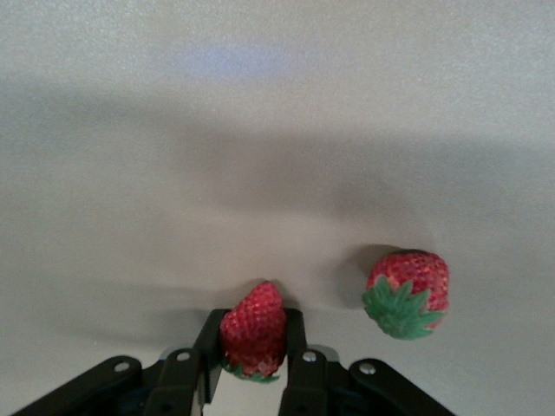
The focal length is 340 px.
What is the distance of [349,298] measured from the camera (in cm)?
15.2

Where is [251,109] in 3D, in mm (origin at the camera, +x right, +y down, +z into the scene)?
(-11, -37, 124)

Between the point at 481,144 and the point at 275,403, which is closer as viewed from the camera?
the point at 481,144

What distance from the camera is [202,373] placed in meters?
0.119

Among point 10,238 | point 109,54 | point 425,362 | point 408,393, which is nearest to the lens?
point 408,393

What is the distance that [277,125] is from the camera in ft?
0.415

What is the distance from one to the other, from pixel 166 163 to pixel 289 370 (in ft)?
0.302

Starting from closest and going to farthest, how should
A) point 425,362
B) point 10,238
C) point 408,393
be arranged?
point 408,393
point 10,238
point 425,362

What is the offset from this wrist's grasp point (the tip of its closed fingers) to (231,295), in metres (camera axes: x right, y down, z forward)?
(-0.011, -0.021, -0.013)

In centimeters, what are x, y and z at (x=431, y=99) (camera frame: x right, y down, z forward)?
(5.6, -4.1, 12.3)

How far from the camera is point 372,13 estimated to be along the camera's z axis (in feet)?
0.374

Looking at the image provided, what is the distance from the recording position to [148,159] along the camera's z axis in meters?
0.130

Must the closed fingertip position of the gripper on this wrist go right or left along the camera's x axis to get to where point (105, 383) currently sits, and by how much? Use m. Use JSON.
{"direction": "left", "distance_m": 0.043}

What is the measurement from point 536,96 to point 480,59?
0.026 m

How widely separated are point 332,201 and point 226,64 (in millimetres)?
65

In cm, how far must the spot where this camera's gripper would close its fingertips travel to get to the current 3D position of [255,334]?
3.1

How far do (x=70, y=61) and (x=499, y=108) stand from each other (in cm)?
15.7

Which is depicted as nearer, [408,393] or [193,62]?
[408,393]

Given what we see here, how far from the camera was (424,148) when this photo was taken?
5.10 inches

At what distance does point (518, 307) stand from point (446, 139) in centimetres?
8.9

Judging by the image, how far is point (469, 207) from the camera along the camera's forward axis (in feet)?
0.452

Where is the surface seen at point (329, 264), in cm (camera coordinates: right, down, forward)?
(2.2, 2.4, 14.6)

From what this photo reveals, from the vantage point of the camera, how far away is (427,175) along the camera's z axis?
0.133 metres

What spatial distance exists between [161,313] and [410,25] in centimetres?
15.5

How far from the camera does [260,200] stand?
0.136m

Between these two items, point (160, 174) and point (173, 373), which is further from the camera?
point (160, 174)

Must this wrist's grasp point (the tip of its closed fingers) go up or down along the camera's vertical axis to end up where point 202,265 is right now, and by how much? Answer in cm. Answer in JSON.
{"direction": "up", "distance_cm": 3.5}
